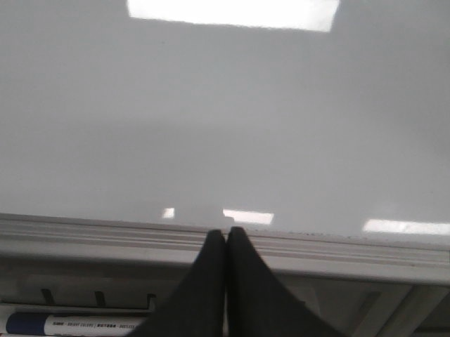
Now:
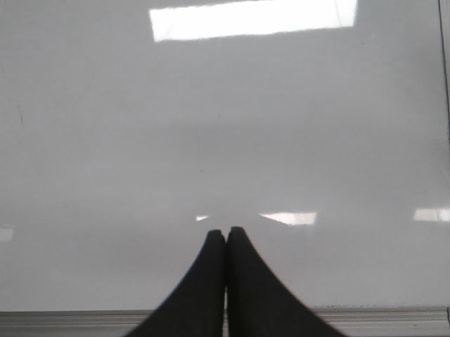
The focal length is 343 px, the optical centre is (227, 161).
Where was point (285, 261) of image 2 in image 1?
[262, 176]
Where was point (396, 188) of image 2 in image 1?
[403, 104]
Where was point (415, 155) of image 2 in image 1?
[428, 69]
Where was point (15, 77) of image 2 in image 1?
out of view
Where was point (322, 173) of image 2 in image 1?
[319, 74]
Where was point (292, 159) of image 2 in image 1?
[284, 53]
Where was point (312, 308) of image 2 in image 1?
[289, 235]
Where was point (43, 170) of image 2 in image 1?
out of view
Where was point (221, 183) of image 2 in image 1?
[192, 69]
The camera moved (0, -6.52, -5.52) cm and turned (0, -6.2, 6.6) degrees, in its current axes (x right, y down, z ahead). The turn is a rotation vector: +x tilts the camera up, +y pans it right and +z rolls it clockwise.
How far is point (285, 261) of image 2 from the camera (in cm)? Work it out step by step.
In image 1: (262, 176)
Lens distortion: small
Corrected for the turn = (262, 176) rotated by (0, 6.2, -6.6) degrees = (302, 170)
Disparity in y = 170 - 261 = -91 px
Pixels from centre = 170 - 161 = 9 px
Depth = (focal length × move down - pixels from centre × move ahead) / disparity = (343 × (-6.52) - 9 × (-5.52)) / (-91) = (-2236.36 - (-49.68)) / (-91) = -2186.68 / (-91) = 24.0 cm
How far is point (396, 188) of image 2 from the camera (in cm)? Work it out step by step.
In image 1: (403, 104)
Lens distortion: small
Corrected for the turn = (403, 104) rotated by (0, 6.2, -6.6) degrees = (444, 77)
Disparity in y = 77 - 188 = -111 px
Pixels from centre = 77 - 161 = -84 px
Depth = (focal length × move down - pixels from centre × move ahead) / disparity = (343 × (-6.52) - (-84) × (-5.52)) / (-111) = (-2236.36 - 463.68) / (-111) = -2700.04 / (-111) = 24.3 cm
